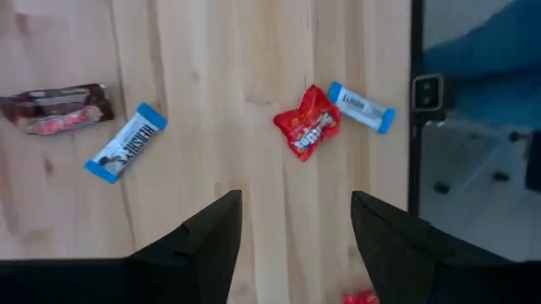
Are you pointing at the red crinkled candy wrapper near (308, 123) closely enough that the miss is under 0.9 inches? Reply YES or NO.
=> NO
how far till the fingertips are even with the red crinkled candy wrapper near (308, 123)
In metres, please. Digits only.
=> 0.224
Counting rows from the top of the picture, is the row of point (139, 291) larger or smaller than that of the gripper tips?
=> larger
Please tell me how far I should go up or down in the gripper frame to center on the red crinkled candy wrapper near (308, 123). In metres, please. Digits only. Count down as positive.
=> 0.022
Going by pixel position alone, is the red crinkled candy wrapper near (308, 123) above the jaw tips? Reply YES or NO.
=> YES
